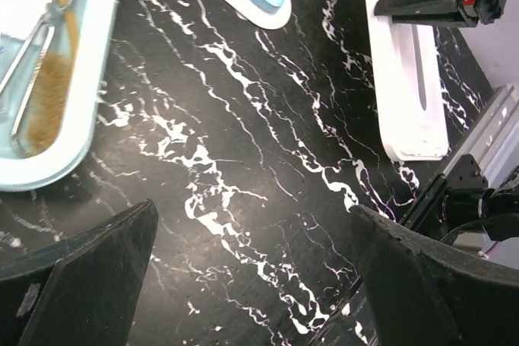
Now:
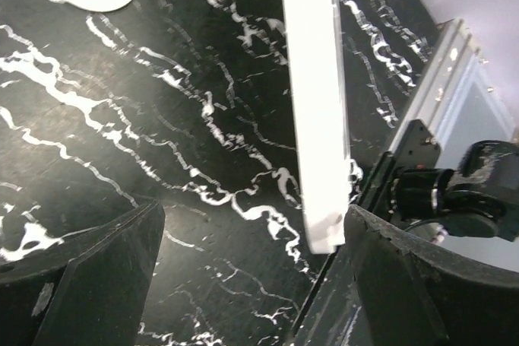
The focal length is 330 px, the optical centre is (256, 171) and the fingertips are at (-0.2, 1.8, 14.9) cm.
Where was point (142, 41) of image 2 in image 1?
[284, 51]
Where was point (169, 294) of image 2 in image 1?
[270, 225]
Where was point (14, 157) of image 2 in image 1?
[201, 102]
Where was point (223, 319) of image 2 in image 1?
[301, 258]
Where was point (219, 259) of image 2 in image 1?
[307, 212]
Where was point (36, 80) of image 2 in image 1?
[223, 60]
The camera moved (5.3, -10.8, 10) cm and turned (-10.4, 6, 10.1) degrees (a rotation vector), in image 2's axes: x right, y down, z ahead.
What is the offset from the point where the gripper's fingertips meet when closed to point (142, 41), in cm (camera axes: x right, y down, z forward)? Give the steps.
Match in image 1: (284, 51)
Lens distortion: small
With the camera's turn undone = (284, 51) rotated by (10.4, -6, -10.1) degrees = (221, -22)
Shift in x = 221 - 142 = 79 px
Pixels from centre = 221 - 256 = -35 px
Depth = (focal length * move right - pixels from centre * move ahead) / shift = (330 * 5.3 - (-35) * 10) / 79 = (1749 - (-350)) / 79 = 2099 / 79 = 26.6 cm
Right of the camera ~ -9.3 cm
Down from the camera ~ -10.6 cm
Offset = (right, down, depth) - fingertips = (-9.3, -10.6, 26.6) - (-0.2, 1.8, 14.9) = (-9.1, -12.4, 11.7) cm
Between the fingers? no
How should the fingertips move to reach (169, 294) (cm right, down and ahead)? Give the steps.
Match in image 1: (270, 225)
Lens distortion: small
With the camera's turn undone = (270, 225) rotated by (10.4, -6, -10.1) degrees = (239, 165)
Shift in y = 165 - 294 = -129 px
Pixels from centre = 165 - 171 = -6 px
Depth = (focal length * move down - pixels from centre * move ahead) / shift = (330 * (-10.8) - (-6) * 10) / (-129) = (-3564 - (-60)) / (-129) = -3504 / (-129) = 27.2 cm
Right of the camera = (x - centre x) * depth / focal length = (169 - 256) * 27.2 / 330 = -7.2 cm
Down from the camera = (y - centre y) * depth / focal length = (294 - 171) * 27.2 / 330 = 10.1 cm
Offset = (right, down, depth) - fingertips = (-7.2, 10.1, 27.2) - (-0.2, 1.8, 14.9) = (-7.0, 8.3, 12.3) cm
Between the fingers? no
